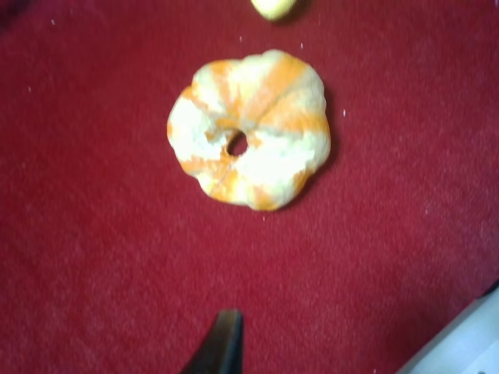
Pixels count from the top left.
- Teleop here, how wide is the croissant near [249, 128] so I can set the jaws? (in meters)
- 0.102m.
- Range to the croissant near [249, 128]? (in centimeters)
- 30.1cm.
